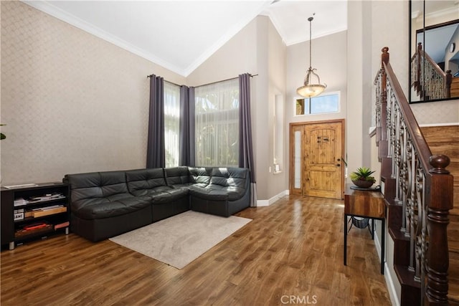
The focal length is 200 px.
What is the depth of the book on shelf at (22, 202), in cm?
262.5
